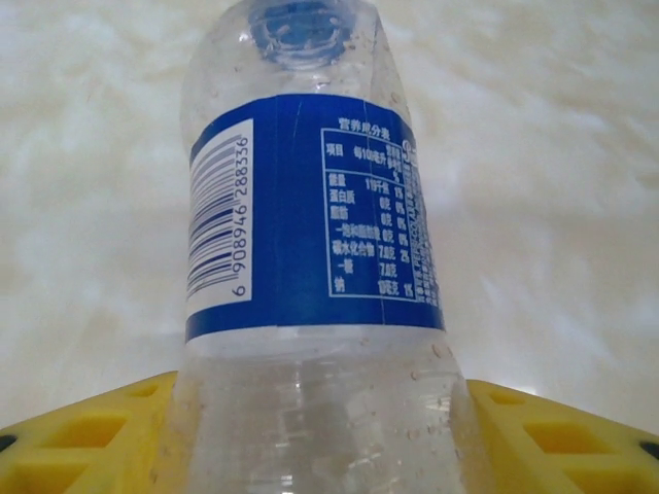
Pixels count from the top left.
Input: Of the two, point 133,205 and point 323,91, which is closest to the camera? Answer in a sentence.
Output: In the comparison between point 133,205 and point 323,91, the closer to the camera is point 323,91.
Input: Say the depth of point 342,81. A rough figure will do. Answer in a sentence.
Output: The z-distance from the camera to point 342,81 is 8 cm.
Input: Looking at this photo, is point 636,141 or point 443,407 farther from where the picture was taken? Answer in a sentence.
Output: Of the pair point 636,141 and point 443,407, the one farther out is point 636,141.
